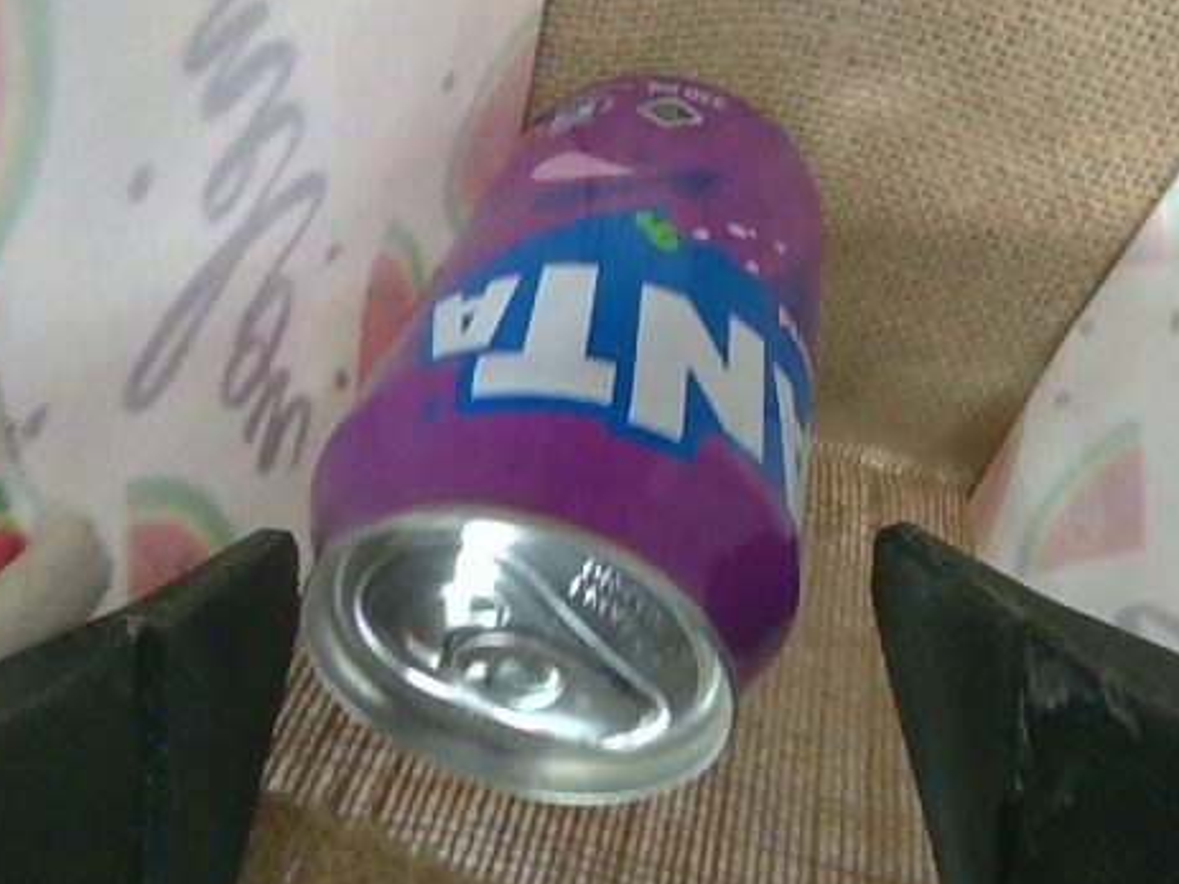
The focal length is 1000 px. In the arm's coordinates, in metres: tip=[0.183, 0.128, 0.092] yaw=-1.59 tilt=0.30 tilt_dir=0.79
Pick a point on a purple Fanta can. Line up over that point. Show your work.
Purple Fanta can: pixel (581, 480)
Spot straight below the gripper: (584, 542)
Error right in the image: about 0.006 m
Error up in the image: about 0.035 m
Image right, in the arm's axes = (cos(yaw), sin(yaw)) = (cos(-1.59), sin(-1.59)) = (-0.019, -1.000)
Image up, in the arm's axes = (-sin(yaw), cos(yaw)) = (1.000, -0.019)
Move = error right * image right + error up * image up = 0.006 * (-0.019, -1.000) + 0.035 * (1.000, -0.019) = (0.035, -0.007) m
Goal = tip + move = (0.183, 0.128) + (0.035, -0.007) = (0.218, 0.121) m
Length of the move = sqrt(0.035^2 + (-0.007)^2) = 0.036 m
Lined up to begin with (within 0.02 m)? 0.036 >= 0.02, so no
